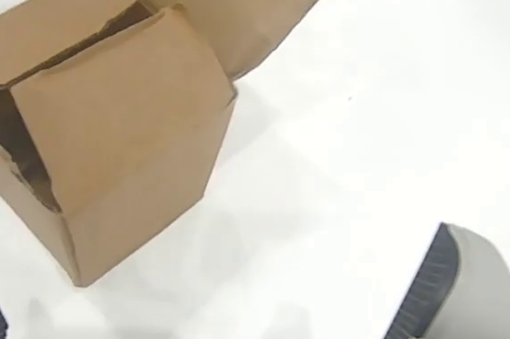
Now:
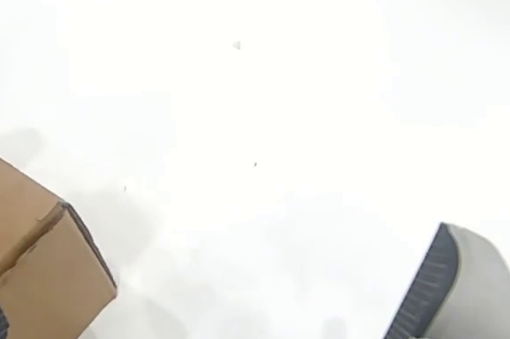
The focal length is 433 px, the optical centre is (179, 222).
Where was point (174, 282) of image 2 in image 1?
[266, 175]
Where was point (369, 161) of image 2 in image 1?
[449, 127]
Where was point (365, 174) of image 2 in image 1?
[444, 136]
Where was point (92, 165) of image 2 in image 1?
hidden
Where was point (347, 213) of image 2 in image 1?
[423, 163]
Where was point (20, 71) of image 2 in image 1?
out of view
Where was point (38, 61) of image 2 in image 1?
out of view
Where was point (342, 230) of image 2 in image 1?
[417, 175]
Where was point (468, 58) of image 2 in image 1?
out of view
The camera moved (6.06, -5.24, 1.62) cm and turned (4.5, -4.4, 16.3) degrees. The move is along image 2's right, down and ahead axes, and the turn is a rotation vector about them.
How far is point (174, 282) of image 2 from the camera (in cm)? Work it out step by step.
Same point in image 1: (266, 175)
Lens distortion: small
Without the rotation = (266, 175) rotated by (-4.5, 4.4, -16.3) degrees = (288, 181)
Parallax in x = 288 - 174 = 114 px
Pixels from centre = 288 - 179 = 109 px
Depth = (focal length * move right - pixels from centre * move ahead) / parallax = (433 * 6.06 - 109 * 1.62) / 114 = (2623.98 - 176.58) / 114 = 2447.4 / 114 = 21.5 cm
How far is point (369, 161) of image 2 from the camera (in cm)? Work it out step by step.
Same point in image 1: (449, 127)
Lens distortion: small
Without the rotation = (449, 127) rotated by (-4.5, 4.4, -16.3) degrees = (456, 80)
Parallax in x = 456 - 369 = 87 px
Pixels from centre = 456 - 179 = 277 px
Depth = (focal length * move right - pixels from centre * move ahead) / parallax = (433 * 6.06 - 277 * 1.62) / 87 = (2623.98 - 448.74) / 87 = 2175.24 / 87 = 25.0 cm
